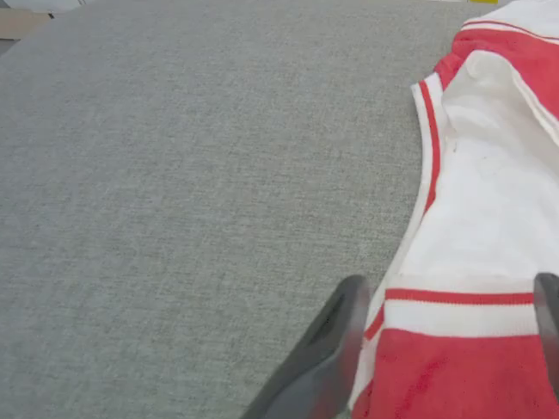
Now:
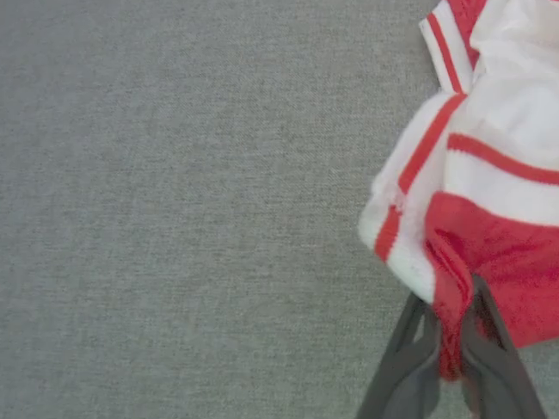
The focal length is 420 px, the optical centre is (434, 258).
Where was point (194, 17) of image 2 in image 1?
[165, 177]
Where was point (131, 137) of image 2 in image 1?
[52, 325]
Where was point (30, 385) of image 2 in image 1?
out of view
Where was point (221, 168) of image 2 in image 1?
[147, 390]
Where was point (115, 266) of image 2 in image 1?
out of view
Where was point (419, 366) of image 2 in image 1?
on the gripper
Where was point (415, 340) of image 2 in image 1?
on the gripper
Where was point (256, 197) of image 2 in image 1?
out of view
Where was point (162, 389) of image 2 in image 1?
out of view
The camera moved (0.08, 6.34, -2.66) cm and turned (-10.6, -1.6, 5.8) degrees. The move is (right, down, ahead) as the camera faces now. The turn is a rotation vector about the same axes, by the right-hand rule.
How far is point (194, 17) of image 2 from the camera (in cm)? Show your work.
Match in image 1: (165, 177)
Lens distortion: small
With the camera's turn undone = (165, 177) rotated by (10.6, 1.6, -5.8) degrees = (158, 124)
Parallax in y = 124 - 17 = 107 px
Pixels from centre = 124 - 258 = -134 px
Depth = (focal length * move down - pixels from centre * move ahead) / parallax = (420 * 6.34 - (-134) * (-2.66)) / 107 = (2662.8 - 356.44) / 107 = 2306.36 / 107 = 21.6 cm
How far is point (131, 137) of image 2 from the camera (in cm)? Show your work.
Match in image 1: (52, 325)
Lens distortion: too large to triangulate
Depth: about 18.0 cm
